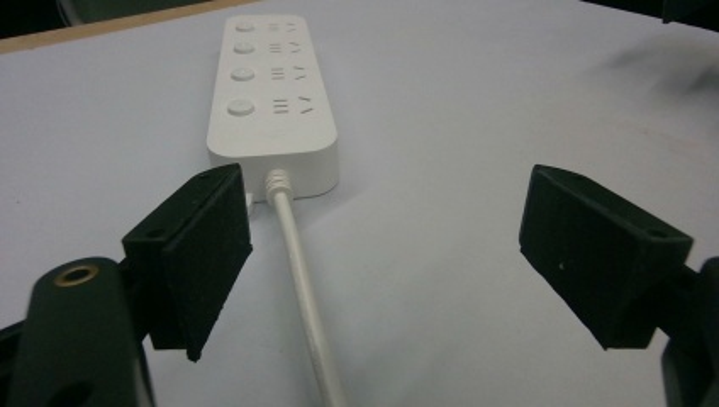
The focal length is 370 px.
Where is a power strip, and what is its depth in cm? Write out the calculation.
Location: (273, 131)
Edges: (212, 110), (327, 104)
Size in the image = sqrt((327 - 212)**2 + (110 - 104)**2) = 115 px
True size ~ 6.7 cm
Distance = focal length * true size / size in the image = 370 * 6.7 / 115 = 21.6 cm
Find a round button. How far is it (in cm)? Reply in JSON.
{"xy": [241, 105], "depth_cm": 21.1}
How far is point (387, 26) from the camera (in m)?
0.424
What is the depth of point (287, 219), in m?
0.167
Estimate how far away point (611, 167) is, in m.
0.241
